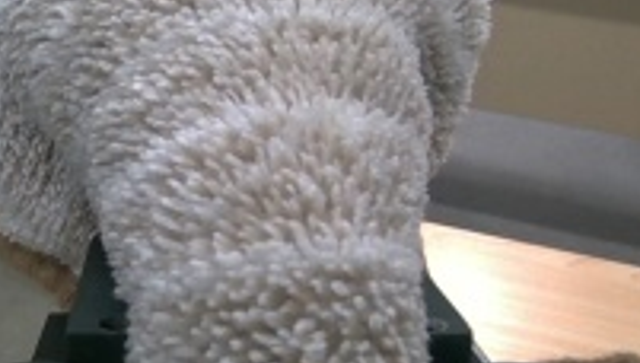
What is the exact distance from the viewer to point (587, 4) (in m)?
1.532

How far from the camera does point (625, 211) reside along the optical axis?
84.02 inches

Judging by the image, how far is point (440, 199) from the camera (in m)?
2.052

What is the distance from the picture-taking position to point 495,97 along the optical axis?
64.13 inches

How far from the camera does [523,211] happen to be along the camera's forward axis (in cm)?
205.4

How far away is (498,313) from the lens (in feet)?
1.512

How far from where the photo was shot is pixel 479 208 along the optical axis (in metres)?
2.031

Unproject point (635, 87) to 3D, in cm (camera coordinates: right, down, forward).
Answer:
(62.8, -18.6, 158.3)

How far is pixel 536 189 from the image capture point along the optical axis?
2179 millimetres

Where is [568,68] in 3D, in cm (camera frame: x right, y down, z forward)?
(50.0, -22.9, 158.6)

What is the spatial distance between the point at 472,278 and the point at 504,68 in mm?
1184

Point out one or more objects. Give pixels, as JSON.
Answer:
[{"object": "towel", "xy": [259, 256]}]
